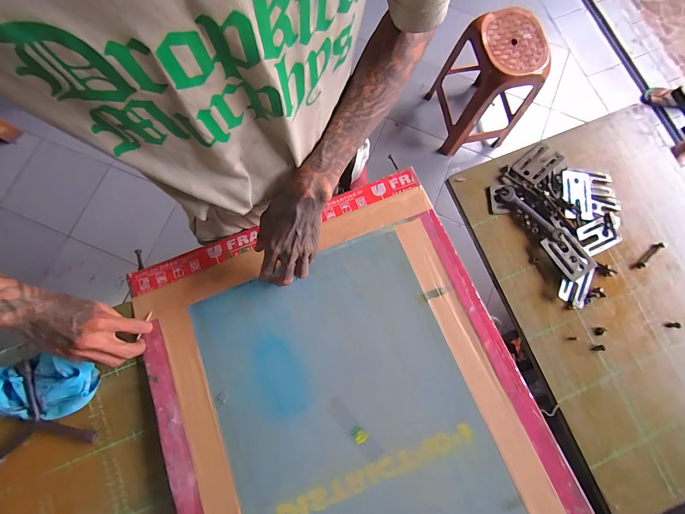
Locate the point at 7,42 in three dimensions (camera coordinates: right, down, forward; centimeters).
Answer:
(-18.9, -12.1, 16.5)

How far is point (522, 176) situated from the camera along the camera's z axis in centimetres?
51.5

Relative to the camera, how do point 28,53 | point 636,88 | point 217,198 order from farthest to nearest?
point 636,88
point 217,198
point 28,53

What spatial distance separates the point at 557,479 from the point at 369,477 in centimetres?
25.1

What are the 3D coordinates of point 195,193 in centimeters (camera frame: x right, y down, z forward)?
(-16.9, -7.3, 33.5)

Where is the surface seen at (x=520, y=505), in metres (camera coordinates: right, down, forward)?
(0.233, 0.327, 0.385)

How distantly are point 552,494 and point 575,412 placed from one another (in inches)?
4.67

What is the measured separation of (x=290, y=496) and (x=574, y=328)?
48.6 cm

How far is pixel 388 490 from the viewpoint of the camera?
15.65 inches

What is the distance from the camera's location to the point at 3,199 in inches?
53.67

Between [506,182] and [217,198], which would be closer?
[217,198]

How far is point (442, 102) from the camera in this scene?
141.9 cm

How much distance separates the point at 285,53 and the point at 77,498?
0.646m

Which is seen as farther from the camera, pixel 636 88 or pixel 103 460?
pixel 636 88

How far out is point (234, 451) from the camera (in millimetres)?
410

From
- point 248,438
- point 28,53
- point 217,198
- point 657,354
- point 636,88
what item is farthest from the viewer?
point 636,88

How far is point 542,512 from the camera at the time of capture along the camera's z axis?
38.3 centimetres

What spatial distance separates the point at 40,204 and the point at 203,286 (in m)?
1.616

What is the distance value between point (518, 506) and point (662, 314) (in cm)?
38.3

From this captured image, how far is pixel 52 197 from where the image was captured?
58.37 inches

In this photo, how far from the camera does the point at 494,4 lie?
1.609m

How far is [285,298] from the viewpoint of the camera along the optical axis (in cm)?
47.2

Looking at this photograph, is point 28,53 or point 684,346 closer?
point 28,53
